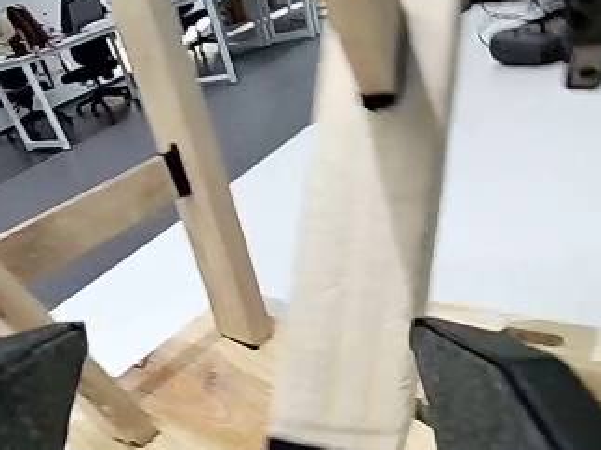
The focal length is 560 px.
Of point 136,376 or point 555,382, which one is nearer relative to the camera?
point 555,382

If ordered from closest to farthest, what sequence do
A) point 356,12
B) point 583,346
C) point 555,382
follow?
point 555,382 → point 356,12 → point 583,346

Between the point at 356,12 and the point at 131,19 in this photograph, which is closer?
the point at 356,12

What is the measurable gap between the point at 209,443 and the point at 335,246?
0.175m

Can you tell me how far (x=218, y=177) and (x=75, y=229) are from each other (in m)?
0.085

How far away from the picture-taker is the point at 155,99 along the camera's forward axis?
1.012 feet

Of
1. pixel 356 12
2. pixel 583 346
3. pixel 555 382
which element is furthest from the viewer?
pixel 583 346

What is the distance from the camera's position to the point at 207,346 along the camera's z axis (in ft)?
1.184

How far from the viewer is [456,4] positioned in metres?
0.159

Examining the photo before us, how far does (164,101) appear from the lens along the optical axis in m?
0.307

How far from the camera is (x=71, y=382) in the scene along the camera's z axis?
0.101 metres

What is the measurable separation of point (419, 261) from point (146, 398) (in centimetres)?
23.8

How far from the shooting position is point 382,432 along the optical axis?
5.26 inches

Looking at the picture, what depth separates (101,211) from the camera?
0.324 m

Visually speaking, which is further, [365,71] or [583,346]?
[583,346]

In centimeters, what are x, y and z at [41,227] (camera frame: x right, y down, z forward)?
(-14.1, 0.2, 30.7)

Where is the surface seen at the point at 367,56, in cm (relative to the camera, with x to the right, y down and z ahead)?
(1.5, -3.8, 13.9)

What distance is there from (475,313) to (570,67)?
16.0cm

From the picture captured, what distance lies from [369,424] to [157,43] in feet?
0.747

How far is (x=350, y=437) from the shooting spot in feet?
0.443

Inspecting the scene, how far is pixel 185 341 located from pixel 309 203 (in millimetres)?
246

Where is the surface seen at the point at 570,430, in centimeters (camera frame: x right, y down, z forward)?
(3.2, 2.4, 6.4)

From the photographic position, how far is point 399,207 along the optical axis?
0.145 meters
